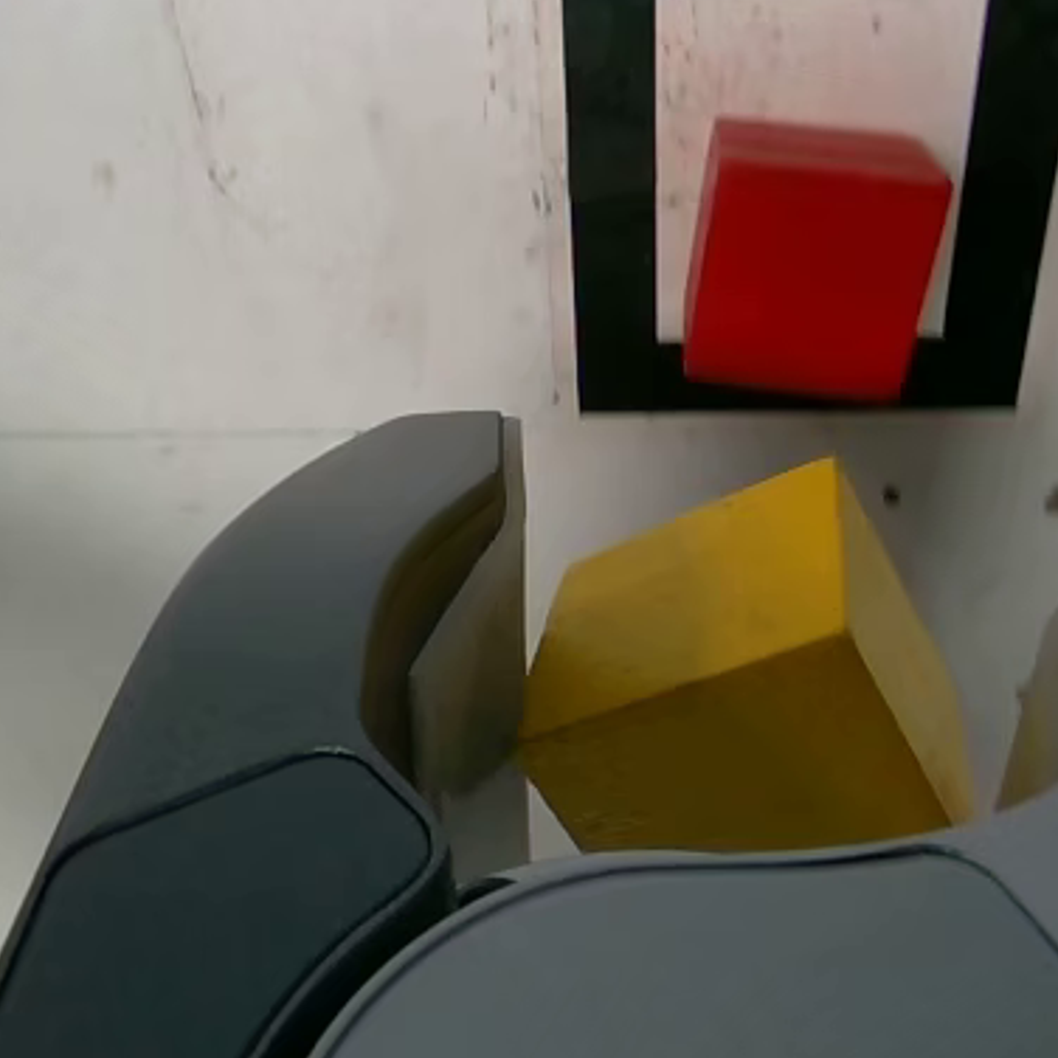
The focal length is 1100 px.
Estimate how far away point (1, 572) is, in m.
0.305
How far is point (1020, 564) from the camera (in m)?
0.259
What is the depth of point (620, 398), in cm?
25.2
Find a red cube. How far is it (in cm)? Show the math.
Location: (823, 223)
Endpoints: (796, 391), (835, 129)
Apparent size = sqrt((835 - 796)^2 + (391 - 129)^2) = 265 px
True size: about 5.0 cm
Distance = focal length * true size / apparent size = 1100 * 5.0 / 265 = 20.8 cm
